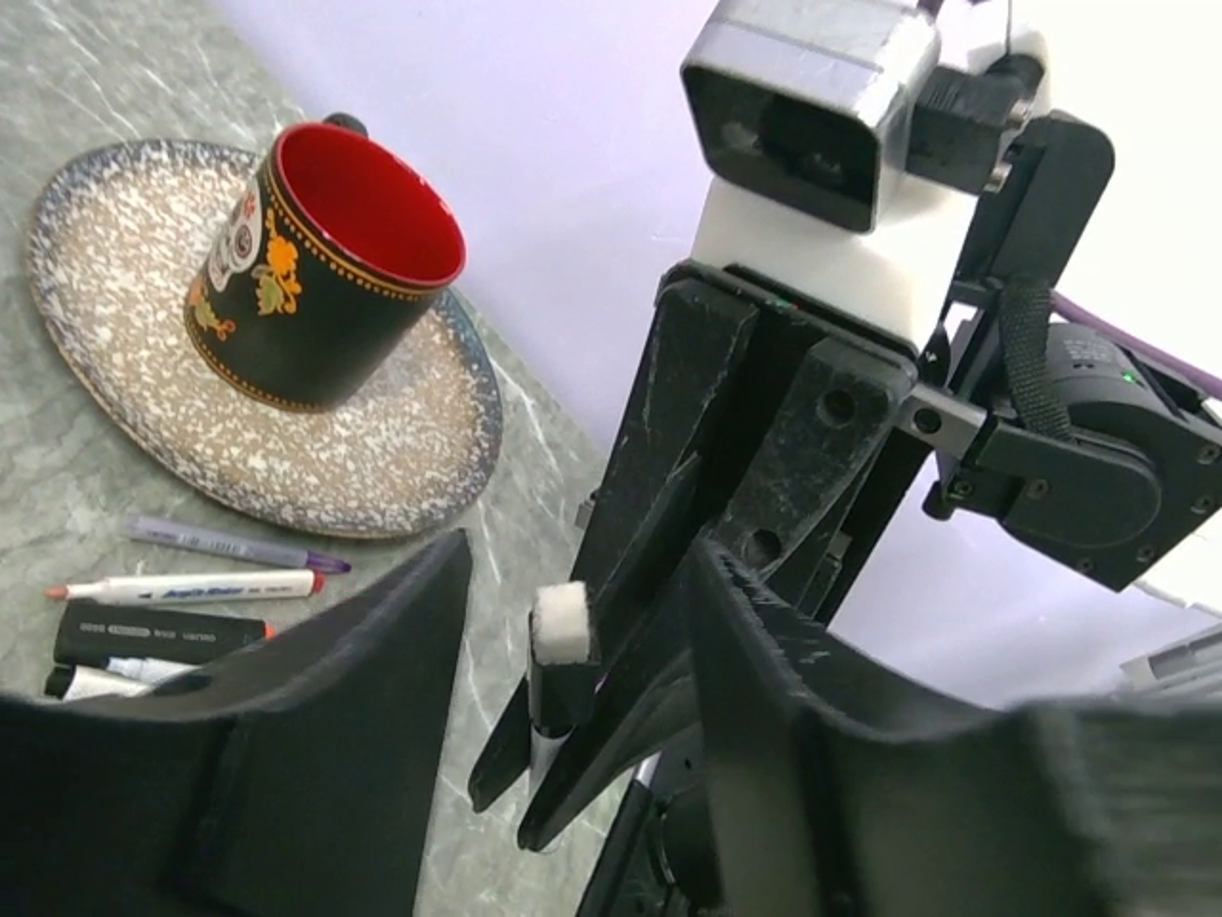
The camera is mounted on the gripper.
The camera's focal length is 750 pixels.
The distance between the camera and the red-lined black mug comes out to 33.5 centimeters.
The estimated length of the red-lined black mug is 14.7 centimeters.
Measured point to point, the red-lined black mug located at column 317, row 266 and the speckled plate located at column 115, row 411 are 10.7 centimeters apart.
